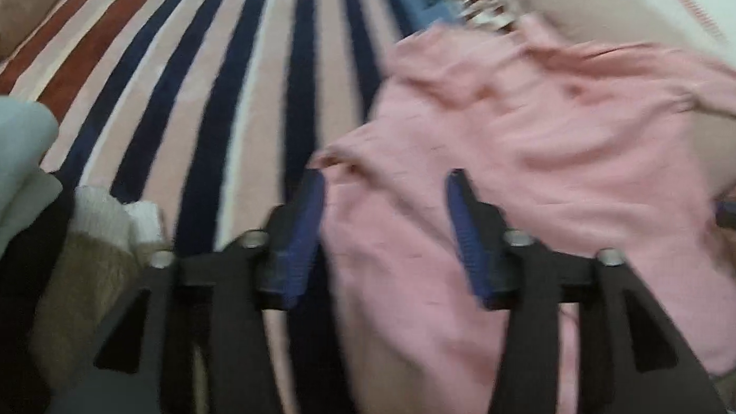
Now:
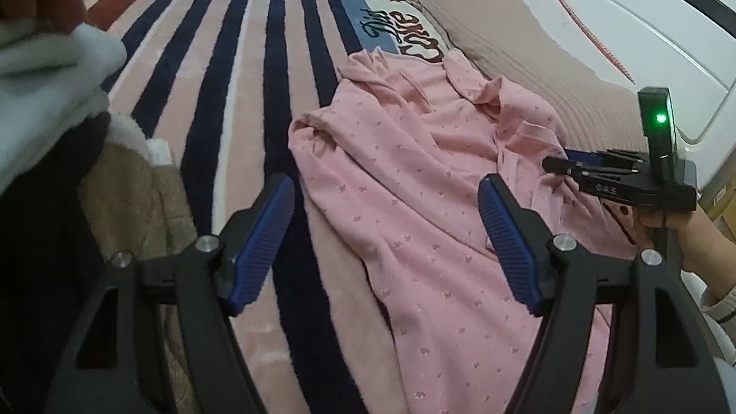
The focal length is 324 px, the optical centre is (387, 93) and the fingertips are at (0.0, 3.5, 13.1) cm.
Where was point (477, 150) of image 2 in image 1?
[574, 163]
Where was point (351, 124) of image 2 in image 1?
[398, 154]
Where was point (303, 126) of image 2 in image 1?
[331, 164]
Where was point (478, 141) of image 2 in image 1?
[575, 148]
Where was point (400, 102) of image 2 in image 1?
[465, 106]
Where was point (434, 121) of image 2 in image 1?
[513, 126]
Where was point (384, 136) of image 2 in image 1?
[443, 167]
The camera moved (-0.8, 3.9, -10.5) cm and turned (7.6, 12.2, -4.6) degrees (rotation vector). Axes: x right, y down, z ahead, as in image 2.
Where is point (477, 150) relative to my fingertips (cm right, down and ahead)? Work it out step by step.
Same point in image 1: (574, 163)
Lens distortion: too large to triangulate
Estimated depth: about 36.8 cm
Right of the camera: about 10.6 cm
Down from the camera: about 6.7 cm
From the fingertips = (right, down, depth) - fingertips = (10.6, 6.7, 36.8) - (0.0, 3.5, 13.1) = (10.6, 3.2, 23.7) cm
Between the fingers? no
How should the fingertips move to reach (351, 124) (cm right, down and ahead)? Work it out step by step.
Same point in image 1: (398, 154)
Lens distortion: small
With the camera's turn undone = (398, 154) rotated by (-7.6, -12.2, 4.6) degrees = (320, 199)
Shift in y = 199 - 124 = 75 px
Pixels from centre = 199 - 93 = 106 px
Depth = (focal length * move down - pixels from centre * move ahead) / shift = (324 * 3.9 - 106 * (-10.5)) / 75 = (1263.6 - (-1113)) / 75 = 2376.6 / 75 = 31.7 cm
Right of the camera = (x - centre x) * depth / focal length = (351 - 387) * 31.7 / 324 = -3.5 cm
Down from the camera = (y - centre y) * depth / focal length = (124 - 93) * 31.7 / 324 = 3.0 cm
From the fingertips = (right, down, depth) - fingertips = (-3.5, 3.0, 31.7) - (0.0, 3.5, 13.1) = (-3.5, -0.5, 18.6) cm
Between the fingers? no
